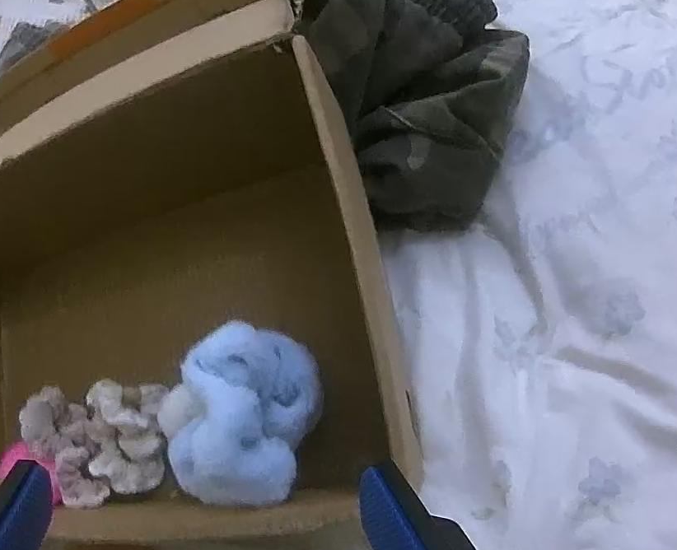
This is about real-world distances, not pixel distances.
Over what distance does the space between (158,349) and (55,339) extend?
0.09 m

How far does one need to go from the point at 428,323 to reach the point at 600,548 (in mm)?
145

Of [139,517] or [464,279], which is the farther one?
[464,279]

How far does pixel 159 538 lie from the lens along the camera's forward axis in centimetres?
14.9

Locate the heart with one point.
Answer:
(7,466)

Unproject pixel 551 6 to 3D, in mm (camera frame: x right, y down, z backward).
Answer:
(196, -230, -366)

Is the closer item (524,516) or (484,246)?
(524,516)

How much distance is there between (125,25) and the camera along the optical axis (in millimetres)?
336

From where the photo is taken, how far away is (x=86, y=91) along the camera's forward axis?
292 millimetres

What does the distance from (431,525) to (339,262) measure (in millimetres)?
192

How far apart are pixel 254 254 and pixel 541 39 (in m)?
0.28

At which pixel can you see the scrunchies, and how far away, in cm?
(99, 435), 24.5 cm

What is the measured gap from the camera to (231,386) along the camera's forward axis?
0.19 metres

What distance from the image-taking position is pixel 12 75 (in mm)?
345

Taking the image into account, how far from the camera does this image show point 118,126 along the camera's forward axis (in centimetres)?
21.7

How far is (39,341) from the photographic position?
0.30 m

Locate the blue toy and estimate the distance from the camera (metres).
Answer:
[243,426], 0.178 metres

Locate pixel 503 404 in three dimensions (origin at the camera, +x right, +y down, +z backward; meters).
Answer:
(0.081, 0.058, -0.227)

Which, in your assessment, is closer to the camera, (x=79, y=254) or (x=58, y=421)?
(x=58, y=421)

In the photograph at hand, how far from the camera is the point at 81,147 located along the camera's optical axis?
223mm
